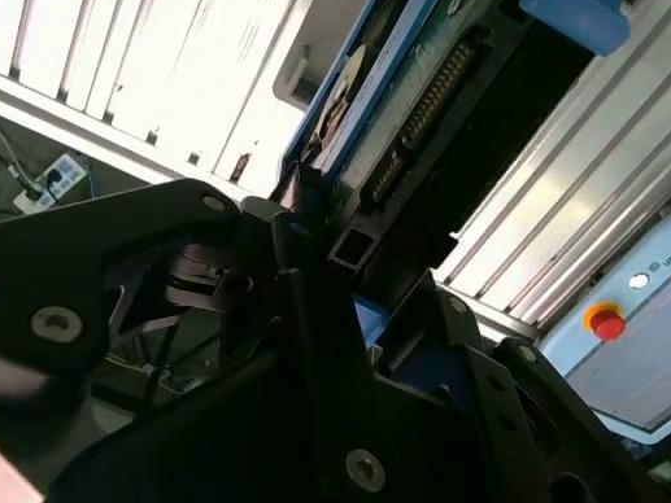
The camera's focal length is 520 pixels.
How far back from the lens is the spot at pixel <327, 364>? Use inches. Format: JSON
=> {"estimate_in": 3.1}
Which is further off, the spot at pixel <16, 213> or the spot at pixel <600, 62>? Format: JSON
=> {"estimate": "spot at pixel <16, 213>"}
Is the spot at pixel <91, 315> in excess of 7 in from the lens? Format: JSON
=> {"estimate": false}
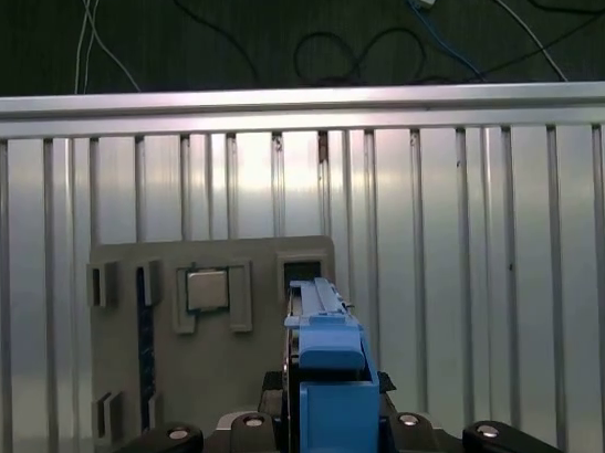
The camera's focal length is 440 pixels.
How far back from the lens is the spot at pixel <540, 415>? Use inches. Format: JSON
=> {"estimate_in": 15.0}
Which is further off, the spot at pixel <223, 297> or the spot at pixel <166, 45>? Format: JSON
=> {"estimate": "spot at pixel <166, 45>"}
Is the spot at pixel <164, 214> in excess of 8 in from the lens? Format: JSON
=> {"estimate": true}
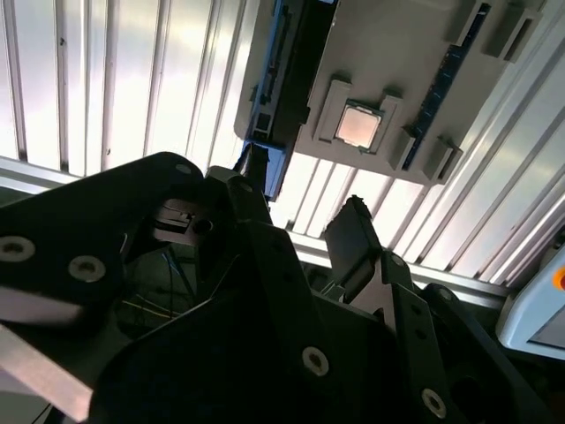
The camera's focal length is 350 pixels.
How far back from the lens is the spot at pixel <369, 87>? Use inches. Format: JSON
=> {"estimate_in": 11.7}
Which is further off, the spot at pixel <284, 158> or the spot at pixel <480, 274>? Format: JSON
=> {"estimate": "spot at pixel <480, 274>"}
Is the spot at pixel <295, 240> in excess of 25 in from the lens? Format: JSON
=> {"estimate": false}
